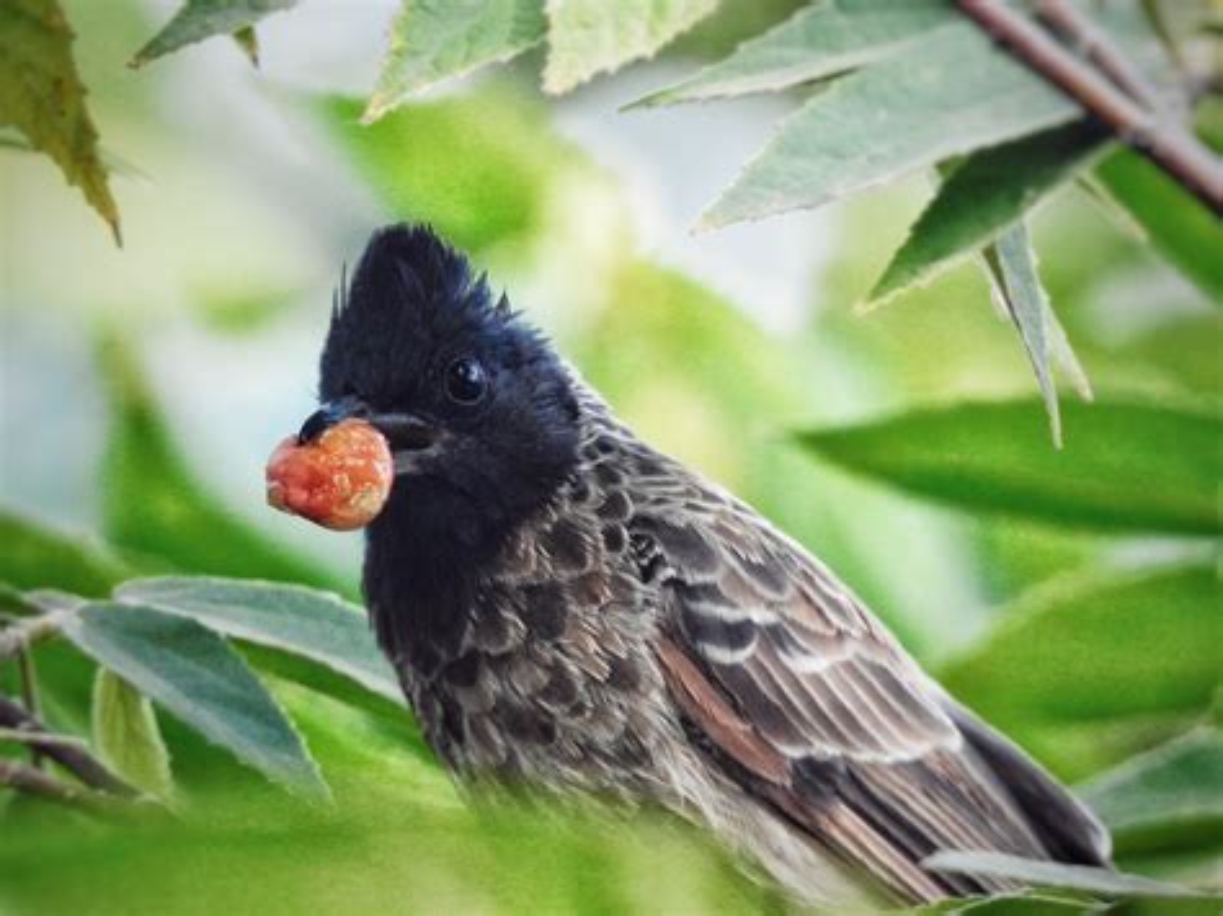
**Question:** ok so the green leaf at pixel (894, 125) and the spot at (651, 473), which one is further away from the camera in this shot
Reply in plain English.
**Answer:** The spot at (651, 473) is further away.

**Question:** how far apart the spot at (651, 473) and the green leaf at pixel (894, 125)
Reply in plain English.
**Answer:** 97 millimeters or so.

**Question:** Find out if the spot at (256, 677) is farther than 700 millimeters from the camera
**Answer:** No.

